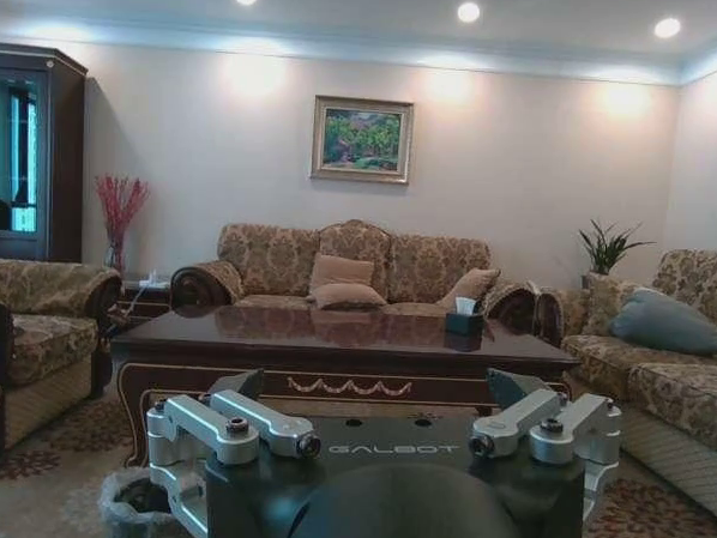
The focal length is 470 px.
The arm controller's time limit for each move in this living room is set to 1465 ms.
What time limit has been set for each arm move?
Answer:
1465 ms
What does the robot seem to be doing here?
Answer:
It seems to be facing the coffee table in a living room, with no clear task under way yet.
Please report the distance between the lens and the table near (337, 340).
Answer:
About 1.81 m
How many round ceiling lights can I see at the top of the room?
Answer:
Three
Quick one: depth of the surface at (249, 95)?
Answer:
About 3.73 m
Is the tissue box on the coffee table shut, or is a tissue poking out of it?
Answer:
A tissue is poking out
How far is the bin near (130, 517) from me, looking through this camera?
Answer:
About 1.03 m
